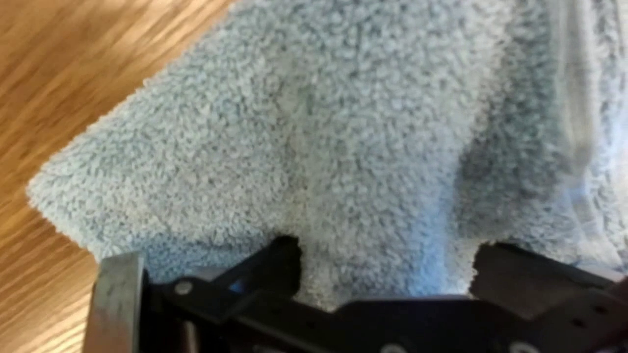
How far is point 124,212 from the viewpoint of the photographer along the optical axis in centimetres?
12.7

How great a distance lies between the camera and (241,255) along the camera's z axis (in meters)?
0.135

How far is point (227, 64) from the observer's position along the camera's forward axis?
0.357 ft

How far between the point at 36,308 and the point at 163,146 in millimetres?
119

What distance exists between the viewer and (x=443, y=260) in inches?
4.03

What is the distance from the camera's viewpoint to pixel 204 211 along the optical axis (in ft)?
0.421

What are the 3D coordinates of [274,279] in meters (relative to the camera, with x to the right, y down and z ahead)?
(-0.012, 0.029, 0.102)

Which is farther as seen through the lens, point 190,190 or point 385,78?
point 190,190

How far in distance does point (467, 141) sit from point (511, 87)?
0.066 ft

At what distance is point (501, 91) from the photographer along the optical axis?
0.358 feet

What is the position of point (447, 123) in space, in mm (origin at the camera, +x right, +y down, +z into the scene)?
(40, -17, 109)

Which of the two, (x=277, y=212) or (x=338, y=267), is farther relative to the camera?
(x=277, y=212)

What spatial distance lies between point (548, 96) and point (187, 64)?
4.28 inches

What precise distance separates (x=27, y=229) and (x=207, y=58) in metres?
0.112

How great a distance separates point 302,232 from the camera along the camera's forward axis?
128 millimetres

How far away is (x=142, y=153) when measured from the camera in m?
0.119

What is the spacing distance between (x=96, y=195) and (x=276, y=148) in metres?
0.065

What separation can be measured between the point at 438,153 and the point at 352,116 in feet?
0.099

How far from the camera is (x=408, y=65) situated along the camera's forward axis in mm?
103

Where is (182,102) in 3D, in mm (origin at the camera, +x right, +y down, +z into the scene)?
(-42, -24, 114)
